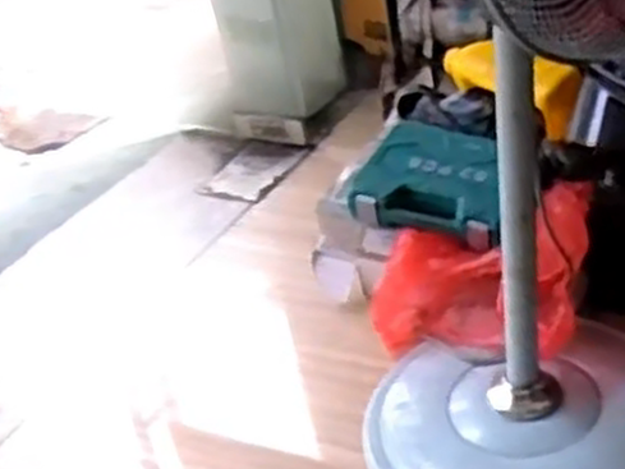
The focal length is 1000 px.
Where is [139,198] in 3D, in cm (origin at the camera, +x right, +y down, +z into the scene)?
(-32.9, -6.8, 201.7)

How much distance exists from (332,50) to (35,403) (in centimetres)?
97.8

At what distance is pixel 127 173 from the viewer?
6.724ft

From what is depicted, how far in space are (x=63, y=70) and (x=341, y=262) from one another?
1.359 metres

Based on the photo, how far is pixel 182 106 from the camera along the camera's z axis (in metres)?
2.358

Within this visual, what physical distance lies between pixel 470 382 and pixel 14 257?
0.915 m

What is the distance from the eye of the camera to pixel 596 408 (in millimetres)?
1171

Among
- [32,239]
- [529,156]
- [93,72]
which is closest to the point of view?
[529,156]

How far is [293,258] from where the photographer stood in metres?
1.668

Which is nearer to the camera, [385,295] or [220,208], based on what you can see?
[385,295]

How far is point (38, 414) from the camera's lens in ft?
4.733

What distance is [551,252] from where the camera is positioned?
1180 mm

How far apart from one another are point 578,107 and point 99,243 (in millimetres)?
987

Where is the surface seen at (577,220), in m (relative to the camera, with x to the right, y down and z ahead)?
(0.340, -0.019, 1.256)

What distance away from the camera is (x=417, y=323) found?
140.8 cm

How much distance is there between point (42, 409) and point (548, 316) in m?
0.724

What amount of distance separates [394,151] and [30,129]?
144.9cm

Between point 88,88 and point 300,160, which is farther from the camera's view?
point 88,88

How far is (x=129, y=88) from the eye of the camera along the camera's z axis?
8.643 feet

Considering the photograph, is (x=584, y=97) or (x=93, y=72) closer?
(x=584, y=97)

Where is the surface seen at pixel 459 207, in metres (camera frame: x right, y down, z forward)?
(0.199, -0.037, 1.341)

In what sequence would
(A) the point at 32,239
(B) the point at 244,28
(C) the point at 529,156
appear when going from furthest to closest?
(B) the point at 244,28 > (A) the point at 32,239 > (C) the point at 529,156

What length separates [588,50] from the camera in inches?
30.37
